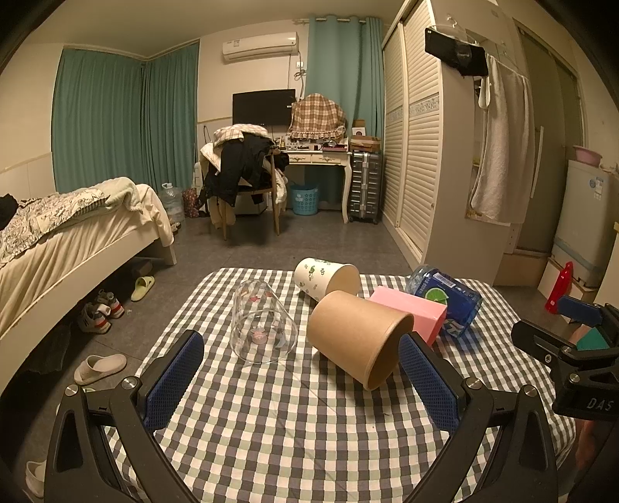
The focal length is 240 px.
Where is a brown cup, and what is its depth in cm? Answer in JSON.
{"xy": [358, 332], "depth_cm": 20.5}
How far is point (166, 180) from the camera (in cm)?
288.6
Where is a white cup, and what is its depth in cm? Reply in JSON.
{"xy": [317, 276], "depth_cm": 32.8}
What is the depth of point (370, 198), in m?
2.23
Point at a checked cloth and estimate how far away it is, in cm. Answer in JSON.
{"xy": [291, 428], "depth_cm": 18.2}
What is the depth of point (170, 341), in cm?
27.0
